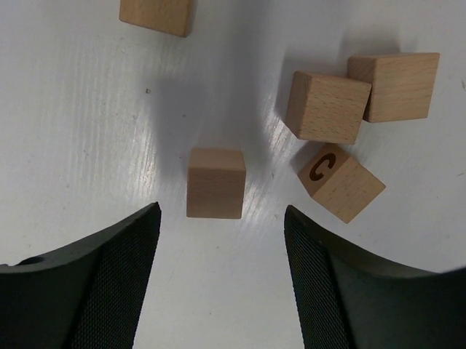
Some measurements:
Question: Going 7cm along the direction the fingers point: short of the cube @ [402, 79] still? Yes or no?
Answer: no

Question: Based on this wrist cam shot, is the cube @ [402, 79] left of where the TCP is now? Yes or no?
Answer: no

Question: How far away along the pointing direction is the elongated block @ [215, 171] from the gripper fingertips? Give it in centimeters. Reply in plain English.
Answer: Still 0.9cm.

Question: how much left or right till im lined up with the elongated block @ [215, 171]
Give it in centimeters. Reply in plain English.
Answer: Best guess: 0.2cm to the left.

